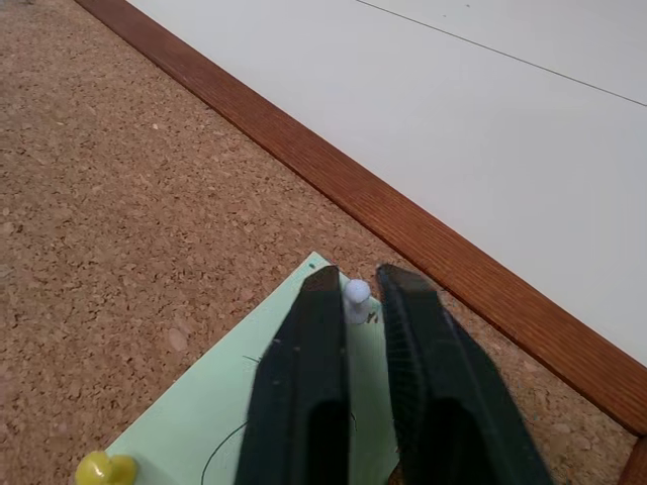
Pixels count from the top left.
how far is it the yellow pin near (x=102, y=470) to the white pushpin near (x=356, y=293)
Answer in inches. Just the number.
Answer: 2.5
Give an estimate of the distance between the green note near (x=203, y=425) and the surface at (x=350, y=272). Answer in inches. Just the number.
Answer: 2.1
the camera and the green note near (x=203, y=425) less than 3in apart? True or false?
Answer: false
